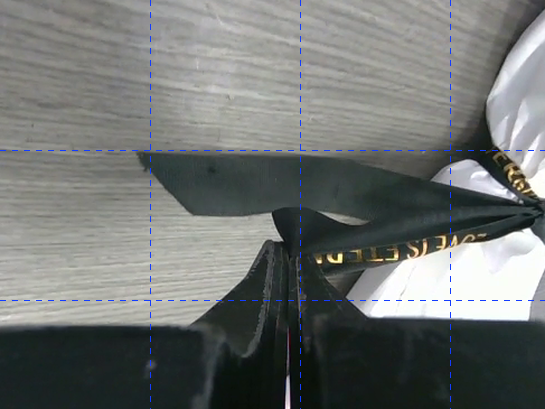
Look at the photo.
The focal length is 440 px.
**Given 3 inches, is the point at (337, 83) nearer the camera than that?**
No

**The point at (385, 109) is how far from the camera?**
7.5 inches

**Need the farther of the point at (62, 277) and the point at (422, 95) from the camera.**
The point at (422, 95)

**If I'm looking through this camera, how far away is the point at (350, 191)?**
7.9 inches

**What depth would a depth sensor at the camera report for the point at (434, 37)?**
7.2 inches

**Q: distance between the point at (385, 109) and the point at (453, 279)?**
3.4 inches

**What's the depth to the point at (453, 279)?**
8.1 inches

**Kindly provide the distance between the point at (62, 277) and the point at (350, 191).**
4.8 inches

